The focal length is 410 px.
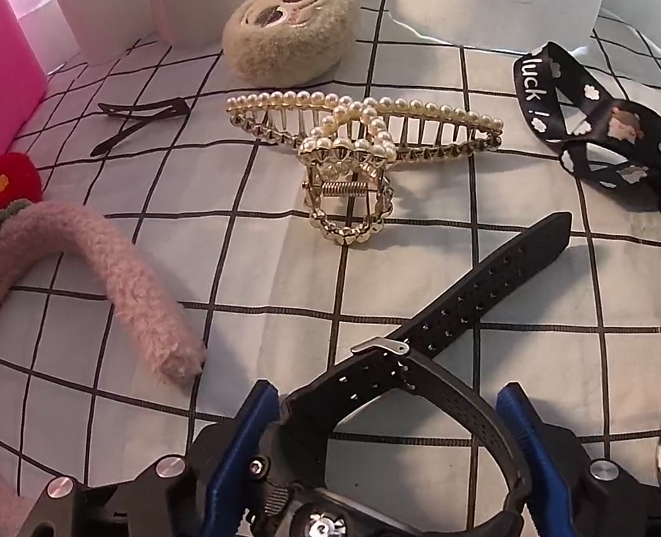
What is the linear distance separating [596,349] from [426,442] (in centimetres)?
6.7

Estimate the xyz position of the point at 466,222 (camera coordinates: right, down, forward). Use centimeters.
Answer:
(5.0, -1.7, 14.3)

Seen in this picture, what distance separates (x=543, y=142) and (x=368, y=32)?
0.387ft

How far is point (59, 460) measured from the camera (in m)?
0.126

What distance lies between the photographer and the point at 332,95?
14.0 centimetres

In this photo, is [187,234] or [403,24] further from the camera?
[403,24]

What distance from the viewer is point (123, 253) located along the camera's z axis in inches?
5.23

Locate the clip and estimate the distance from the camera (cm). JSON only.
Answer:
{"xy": [349, 154], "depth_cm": 12.4}

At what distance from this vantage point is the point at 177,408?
12.9cm

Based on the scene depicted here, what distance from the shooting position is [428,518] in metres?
0.103

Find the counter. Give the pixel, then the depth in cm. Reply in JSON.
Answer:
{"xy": [521, 306], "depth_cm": 12.7}

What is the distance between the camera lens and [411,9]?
0.599 feet

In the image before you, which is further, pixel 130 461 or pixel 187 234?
pixel 187 234

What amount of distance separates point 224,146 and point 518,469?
17.0 cm

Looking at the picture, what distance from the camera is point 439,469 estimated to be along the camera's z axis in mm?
109

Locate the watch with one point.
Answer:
(389,518)

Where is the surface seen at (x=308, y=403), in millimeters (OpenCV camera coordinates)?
(-7, 37, 106)

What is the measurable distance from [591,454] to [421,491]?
5.7 centimetres

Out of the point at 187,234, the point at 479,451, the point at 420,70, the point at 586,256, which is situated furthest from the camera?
the point at 420,70

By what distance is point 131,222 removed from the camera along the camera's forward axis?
0.168 m
